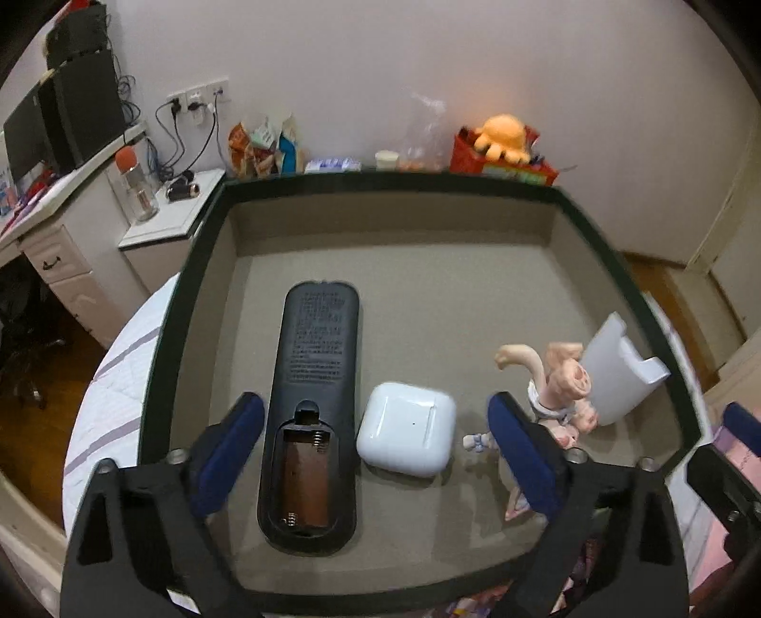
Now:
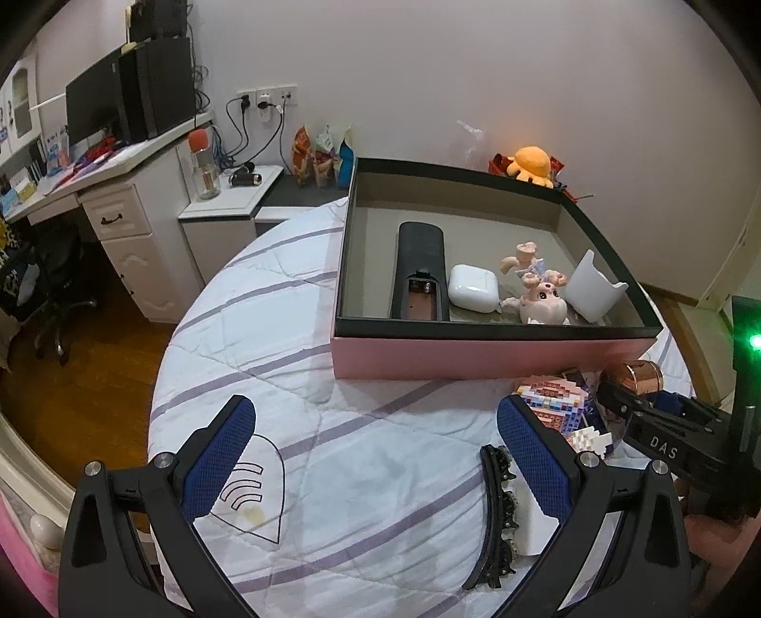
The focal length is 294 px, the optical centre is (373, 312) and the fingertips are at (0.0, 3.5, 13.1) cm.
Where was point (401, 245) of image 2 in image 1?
[282, 342]
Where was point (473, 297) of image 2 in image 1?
[401, 458]
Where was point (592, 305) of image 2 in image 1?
[615, 402]
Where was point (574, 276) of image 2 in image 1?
[590, 355]
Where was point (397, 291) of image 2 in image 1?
[265, 453]
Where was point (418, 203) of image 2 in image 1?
[333, 233]
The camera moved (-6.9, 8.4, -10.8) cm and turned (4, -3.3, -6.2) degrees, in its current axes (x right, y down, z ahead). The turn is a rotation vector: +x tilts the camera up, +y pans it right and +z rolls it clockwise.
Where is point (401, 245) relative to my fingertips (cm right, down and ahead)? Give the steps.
Same point in image 1: (282, 342)
Lens distortion: small
Corrected for the turn = (282, 342) rotated by (-4, 3.3, 6.2) degrees = (296, 353)
Parallax in y = 353 - 245 = 108 px
Pixels from centre = 353 - 312 = 41 px
Depth = (focal length × move down - pixels from centre × move ahead) / parallax = (294 × 8.4 - 41 × (-10.8)) / 108 = (2469.6 - (-442.8)) / 108 = 2912.4 / 108 = 27.0 cm
Right of the camera ≈ 2.6 cm
Down from the camera ≈ -6.4 cm
From the fingertips = (right, down, depth) - fingertips = (2.6, -6.4, 27.0) - (0.0, 3.5, 13.1) = (2.6, -9.9, 13.9) cm
Between the fingers? no
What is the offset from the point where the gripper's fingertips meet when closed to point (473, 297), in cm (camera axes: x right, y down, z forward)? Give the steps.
Same point in image 1: (401, 458)
Lens distortion: small
Corrected for the turn = (401, 458) rotated by (-4, 3.3, 6.2) degrees = (402, 489)
Parallax in y = 489 - 297 = 192 px
Pixels from centre = 489 - 312 = 177 px
Depth = (focal length × move down - pixels from centre × move ahead) / parallax = (294 × 8.4 - 177 × (-10.8)) / 192 = (2469.6 - (-1911.6)) / 192 = 4381.2 / 192 = 22.8 cm
Right of the camera ≈ 8.1 cm
Down from the camera ≈ -1.2 cm
From the fingertips = (right, down, depth) - fingertips = (8.1, -1.2, 22.8) - (0.0, 3.5, 13.1) = (8.1, -4.7, 9.7) cm
Between the fingers? no
